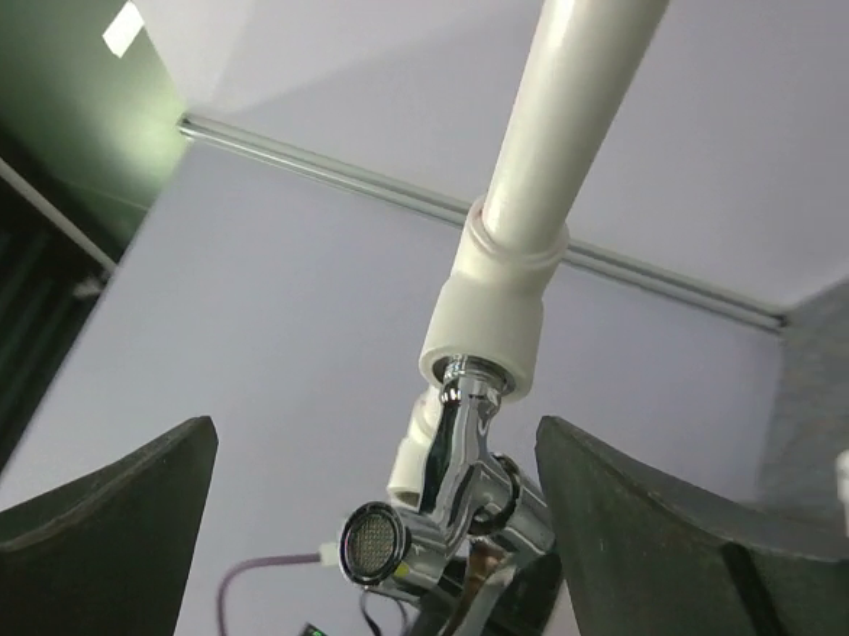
Give me the fingertip distance to the silver faucet. (in cm)
4.0
How far does the camera sit from the white pipe at (590, 42)? (in cm)
11.9
Is the white pipe at (590, 42) leftwards compared to the claw? (yes/no)
no
